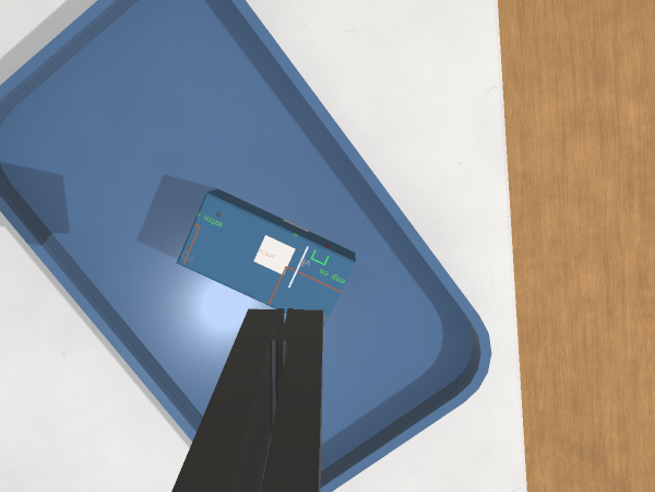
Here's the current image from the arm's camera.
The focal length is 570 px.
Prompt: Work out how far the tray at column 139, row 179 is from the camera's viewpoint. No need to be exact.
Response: Around 240 millimeters

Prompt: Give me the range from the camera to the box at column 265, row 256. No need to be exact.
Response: Around 221 millimeters

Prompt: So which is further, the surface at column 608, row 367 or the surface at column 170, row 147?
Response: The surface at column 608, row 367

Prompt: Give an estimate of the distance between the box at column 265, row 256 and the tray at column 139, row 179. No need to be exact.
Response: Around 67 millimeters

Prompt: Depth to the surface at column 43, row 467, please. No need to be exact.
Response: Around 267 millimeters

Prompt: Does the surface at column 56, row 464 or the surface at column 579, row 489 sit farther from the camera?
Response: The surface at column 579, row 489

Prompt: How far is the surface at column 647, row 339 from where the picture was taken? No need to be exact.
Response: Around 1101 millimeters

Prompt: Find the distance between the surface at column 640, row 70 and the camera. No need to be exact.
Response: Around 1022 millimeters

